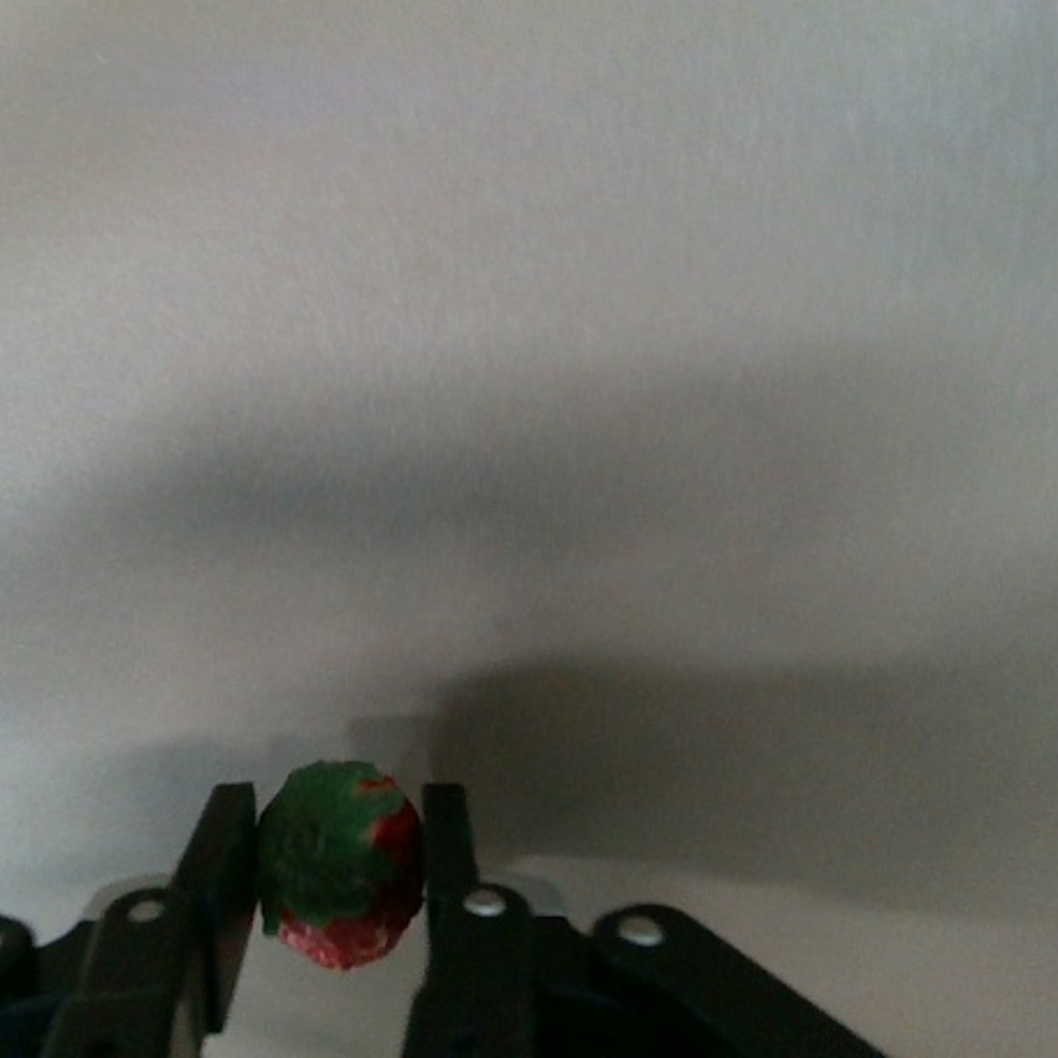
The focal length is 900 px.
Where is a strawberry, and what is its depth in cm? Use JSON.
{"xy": [337, 864], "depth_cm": 14.2}
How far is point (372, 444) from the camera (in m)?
0.16
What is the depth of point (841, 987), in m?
0.15
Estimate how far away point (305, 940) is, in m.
0.14
